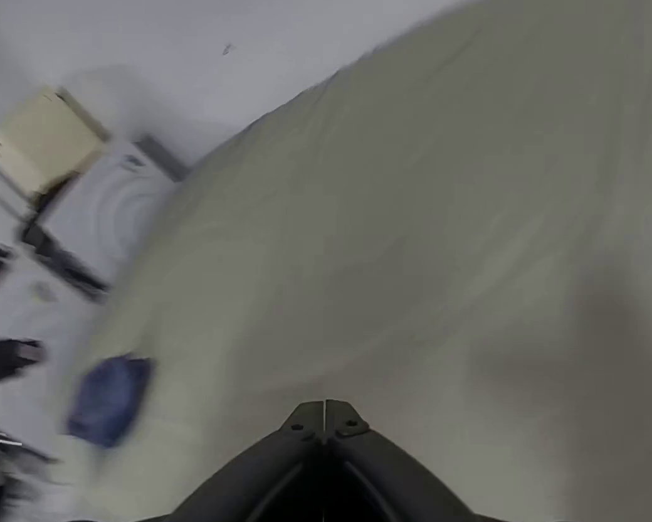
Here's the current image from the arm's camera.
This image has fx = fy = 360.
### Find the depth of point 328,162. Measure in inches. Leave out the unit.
23.5

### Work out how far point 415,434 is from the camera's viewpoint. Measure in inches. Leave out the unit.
9.2

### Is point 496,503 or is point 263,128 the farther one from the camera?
point 263,128

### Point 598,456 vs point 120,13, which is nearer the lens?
point 598,456

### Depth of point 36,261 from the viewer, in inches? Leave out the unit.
38.0

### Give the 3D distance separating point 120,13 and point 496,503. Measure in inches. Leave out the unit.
66.5

